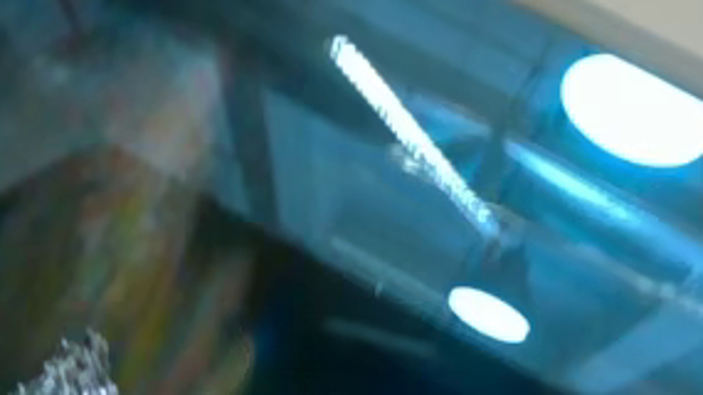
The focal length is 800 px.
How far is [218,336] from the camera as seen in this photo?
3.619 feet

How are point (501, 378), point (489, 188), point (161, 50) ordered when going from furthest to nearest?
point (161, 50) → point (489, 188) → point (501, 378)

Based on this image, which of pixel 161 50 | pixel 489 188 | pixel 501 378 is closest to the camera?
pixel 501 378

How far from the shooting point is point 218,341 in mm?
1100

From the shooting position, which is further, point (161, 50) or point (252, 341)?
point (161, 50)

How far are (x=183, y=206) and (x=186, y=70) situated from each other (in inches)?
8.51

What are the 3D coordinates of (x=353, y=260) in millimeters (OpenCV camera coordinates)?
(8, 84, 1132)

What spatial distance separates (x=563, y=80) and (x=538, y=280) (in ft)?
1.03

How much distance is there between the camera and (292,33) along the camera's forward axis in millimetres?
1258

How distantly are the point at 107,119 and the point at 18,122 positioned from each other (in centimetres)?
12.1

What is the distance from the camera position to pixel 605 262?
1.11 meters

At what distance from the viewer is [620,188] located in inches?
44.99

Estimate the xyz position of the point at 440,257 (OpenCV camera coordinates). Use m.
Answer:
(0.127, 0.083, 1.128)

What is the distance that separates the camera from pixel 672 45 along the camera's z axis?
1.13 m

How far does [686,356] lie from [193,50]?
33.39 inches

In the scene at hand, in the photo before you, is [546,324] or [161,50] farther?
[161,50]

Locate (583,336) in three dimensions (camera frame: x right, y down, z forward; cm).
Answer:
(31.8, 19.1, 108.3)

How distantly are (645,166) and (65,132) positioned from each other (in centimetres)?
84.4

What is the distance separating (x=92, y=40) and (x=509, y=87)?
635mm

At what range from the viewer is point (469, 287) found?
1.11 m

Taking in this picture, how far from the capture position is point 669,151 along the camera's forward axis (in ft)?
3.80

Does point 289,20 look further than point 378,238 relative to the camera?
Yes

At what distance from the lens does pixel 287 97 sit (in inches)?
48.27
